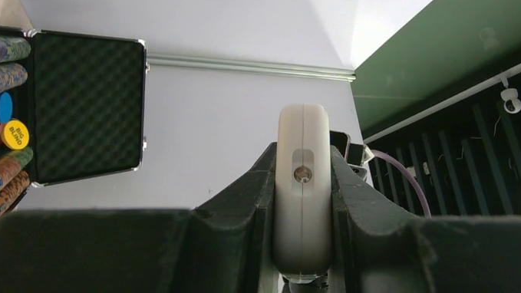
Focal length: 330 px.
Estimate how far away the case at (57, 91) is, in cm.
65.8
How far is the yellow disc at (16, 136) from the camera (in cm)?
53.0
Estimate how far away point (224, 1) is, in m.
0.798
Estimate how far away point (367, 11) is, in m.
0.916
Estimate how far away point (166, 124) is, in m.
0.919
